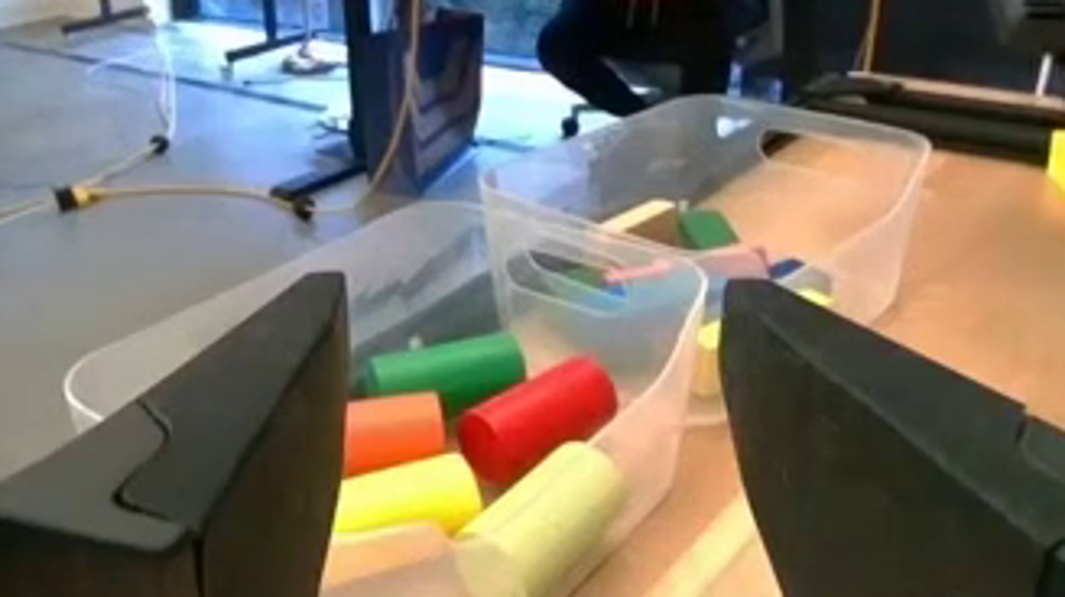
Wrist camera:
What's your best estimate of how long the yellow block at pixel (540, 530) is? Measure in m. Reply in plain English.
=> The longest measurement of the yellow block at pixel (540, 530) is around 0.064 metres.
From where this photo was taken, how far away is the green cylinder? Measure in m. Reply in plain English.
=> The distance from the camera to the green cylinder comes out to 0.411 metres.
How wide is the yellow block at pixel (540, 530) where the fingers would close on it? Measure in m. Reply in plain English.
=> The estimated width of the yellow block at pixel (540, 530) is 0.032 metres.
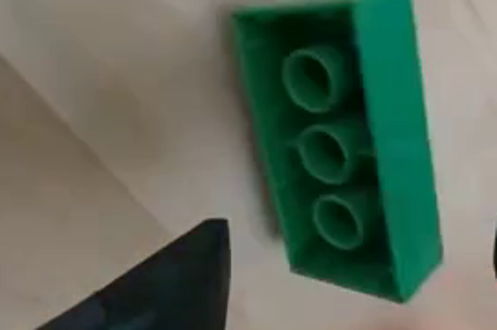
From where this photo was taken, how far away is the green block at pixel (327, 50)? Measure in m. Reply in plain English.
=> The distance from the camera to the green block at pixel (327, 50) comes out to 0.114 metres.
How wide is the green block at pixel (327, 50) where the fingers would close on it? Measure in m. Reply in plain English.
=> The estimated width of the green block at pixel (327, 50) is 0.036 metres.
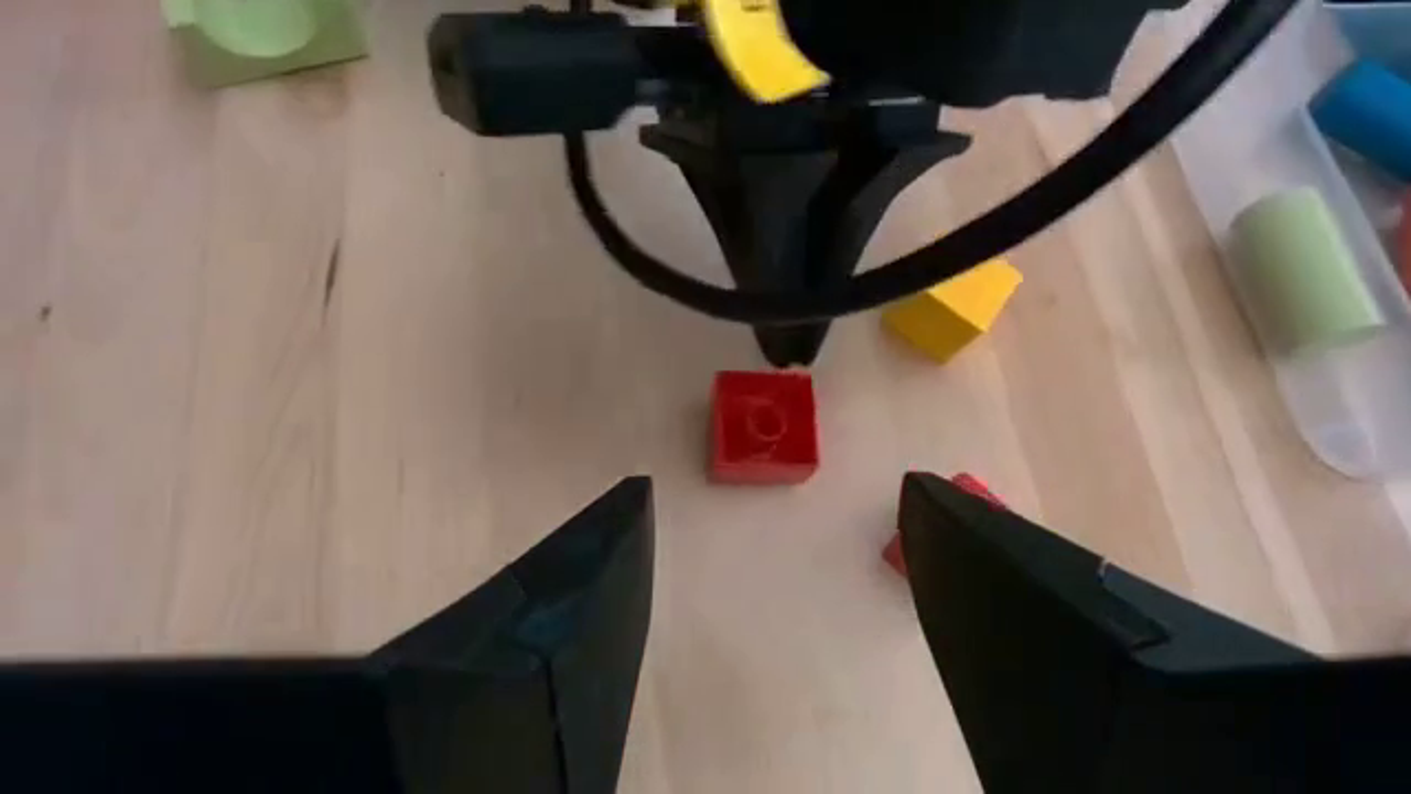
From where this photo was taken, how far away is the yellow block at pixel (942, 318)? Measure in m. Reply in plain English.
=> The distance from the camera to the yellow block at pixel (942, 318) comes out to 0.249 metres.
How wide is the small red studded block at pixel (761, 400) where the fingers would close on it? Measure in m. Reply in plain English.
=> The estimated width of the small red studded block at pixel (761, 400) is 0.033 metres.
